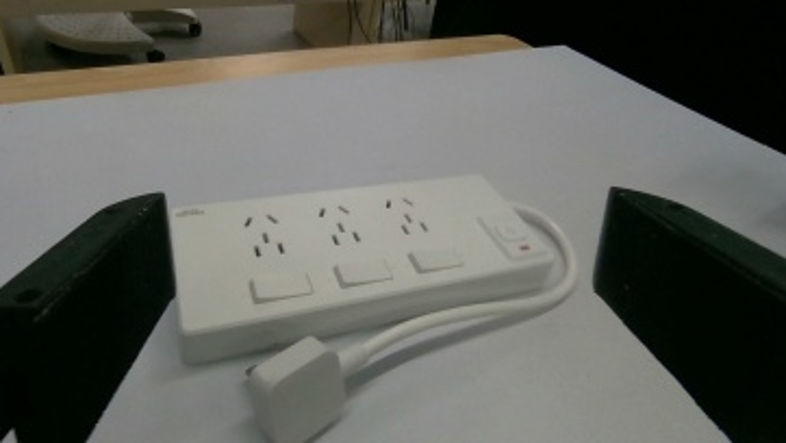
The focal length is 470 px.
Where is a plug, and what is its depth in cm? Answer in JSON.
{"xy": [298, 389], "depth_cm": 18.8}
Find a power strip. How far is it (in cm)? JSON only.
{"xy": [326, 263], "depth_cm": 24.9}
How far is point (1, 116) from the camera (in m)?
0.356
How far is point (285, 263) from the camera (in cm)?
24.5
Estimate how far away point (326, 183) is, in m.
0.345
